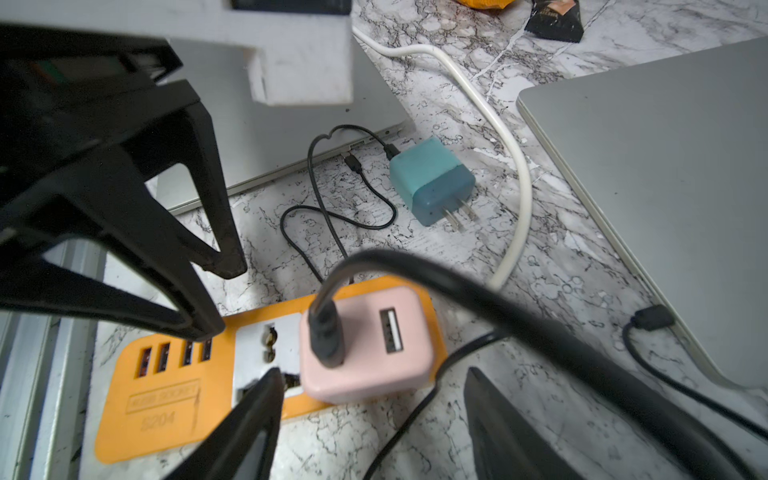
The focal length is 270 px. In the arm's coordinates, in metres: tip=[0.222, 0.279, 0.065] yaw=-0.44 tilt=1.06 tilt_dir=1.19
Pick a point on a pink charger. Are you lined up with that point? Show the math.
Pink charger: pixel (388, 344)
Spot straight below the gripper: (376, 386)
Offset right in the picture ≈ 0.005 m
Offset up in the picture ≈ 0.008 m
Picture right, in the arm's axes = (cos(yaw), sin(yaw)) = (cos(-0.44), sin(-0.44)) = (0.905, -0.426)
Picture up, in the arm's axes = (-sin(yaw), cos(yaw)) = (0.426, 0.905)
Move = offset right × picture right + offset up × picture up = 0.005 × (0.905, -0.426) + 0.008 × (0.426, 0.905) = (0.008, 0.005) m
Goal = tip + move = (0.222, 0.279) + (0.008, 0.005) = (0.230, 0.284) m
Length of the move = √(0.008² + 0.005²) = 0.009 m
Lined up (within 0.02 m)? 0.009 < 0.02, so yes
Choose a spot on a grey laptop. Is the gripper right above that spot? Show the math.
Grey laptop: pixel (652, 134)
Spot straight below the gripper: (376, 386)
Offset right in the picture ≈ 0.194 m
Offset up in the picture ≈ 0.153 m
Picture right, in the arm's axes = (cos(yaw), sin(yaw)) = (cos(-0.44), sin(-0.44)) = (0.905, -0.426)
Picture up, in the arm's axes = (-sin(yaw), cos(yaw)) = (0.426, 0.905)
Move = offset right × picture right + offset up × picture up = 0.194 × (0.905, -0.426) + 0.153 × (0.426, 0.905) = (0.241, 0.056) m
Goal = tip + move = (0.222, 0.279) + (0.241, 0.056) = (0.463, 0.335) m
Length of the move = √(0.241² + 0.056²) = 0.247 m
Lined up (within 0.02 m)? 0.247 ≥ 0.02, so no
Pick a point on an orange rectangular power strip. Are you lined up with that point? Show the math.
Orange rectangular power strip: pixel (177, 385)
Spot straight below the gripper: (376, 386)
Offset right in the picture ≈ -0.095 m
Offset up in the picture ≈ 0.003 m
Picture right, in the arm's axes = (cos(yaw), sin(yaw)) = (cos(-0.44), sin(-0.44)) = (0.905, -0.426)
Picture up, in the arm's axes = (-sin(yaw), cos(yaw)) = (0.426, 0.905)
Move = offset right × picture right + offset up × picture up = -0.095 × (0.905, -0.426) + 0.003 × (0.426, 0.905) = (-0.085, 0.043) m
Goal = tip + move = (0.222, 0.279) + (-0.085, 0.043) = (0.137, 0.322) m
Length of the move = √((-0.085)² + 0.043²) = 0.095 m
Lined up (within 0.02 m)? 0.095 ≥ 0.02, so no
